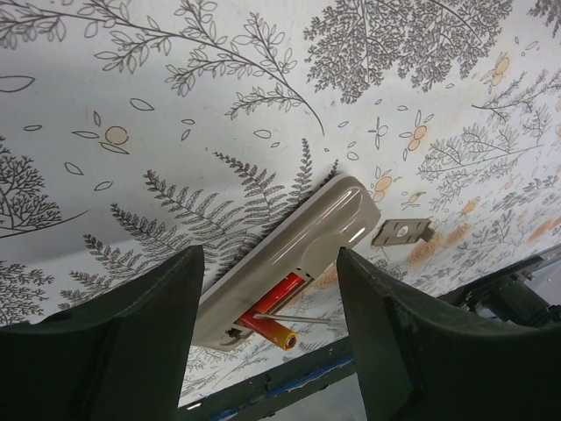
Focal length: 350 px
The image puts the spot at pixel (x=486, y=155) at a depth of 255 mm.
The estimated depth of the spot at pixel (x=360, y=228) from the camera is 195 mm.
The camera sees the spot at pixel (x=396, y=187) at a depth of 224 mm.
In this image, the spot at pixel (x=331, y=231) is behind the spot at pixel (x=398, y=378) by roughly 105 mm.
